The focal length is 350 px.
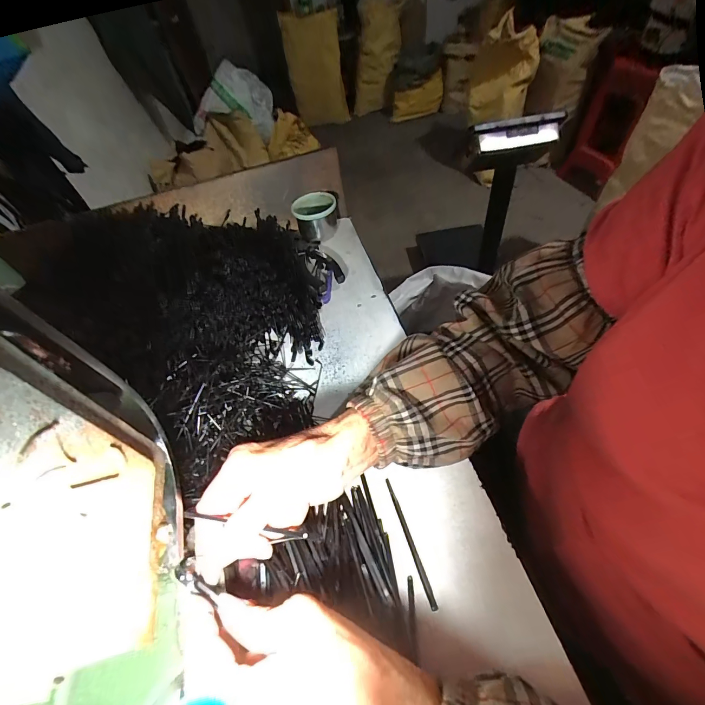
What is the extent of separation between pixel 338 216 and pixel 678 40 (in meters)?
2.08

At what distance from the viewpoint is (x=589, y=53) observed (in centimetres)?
178.0

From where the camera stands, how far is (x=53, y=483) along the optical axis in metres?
0.12

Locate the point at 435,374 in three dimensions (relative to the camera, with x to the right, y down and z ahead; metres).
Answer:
(0.066, 0.018, 0.277)

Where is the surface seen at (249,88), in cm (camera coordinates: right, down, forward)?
(-61.6, -158.6, 208.8)

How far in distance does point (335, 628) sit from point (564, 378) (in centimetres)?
26.0

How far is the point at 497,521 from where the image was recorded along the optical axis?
28.3 centimetres

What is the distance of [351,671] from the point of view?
6.40 inches

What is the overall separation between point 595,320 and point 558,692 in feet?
0.81

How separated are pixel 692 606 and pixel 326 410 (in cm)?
28.8

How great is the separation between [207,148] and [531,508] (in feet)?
5.66

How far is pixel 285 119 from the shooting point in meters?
1.99

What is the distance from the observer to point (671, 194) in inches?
7.90

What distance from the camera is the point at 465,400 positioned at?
0.28m

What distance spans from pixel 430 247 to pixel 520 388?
147.3 cm

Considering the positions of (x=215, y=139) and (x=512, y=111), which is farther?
(x=512, y=111)

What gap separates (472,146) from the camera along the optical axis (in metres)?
0.93

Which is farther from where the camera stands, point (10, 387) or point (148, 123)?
point (148, 123)

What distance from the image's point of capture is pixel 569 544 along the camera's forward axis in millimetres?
314

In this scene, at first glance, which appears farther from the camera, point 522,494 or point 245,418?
point 522,494

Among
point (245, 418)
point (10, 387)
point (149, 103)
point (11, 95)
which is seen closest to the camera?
point (10, 387)

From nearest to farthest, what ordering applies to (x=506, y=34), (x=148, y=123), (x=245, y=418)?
(x=245, y=418) → (x=148, y=123) → (x=506, y=34)

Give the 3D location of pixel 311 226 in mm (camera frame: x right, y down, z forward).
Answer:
(-65, -197, 542)
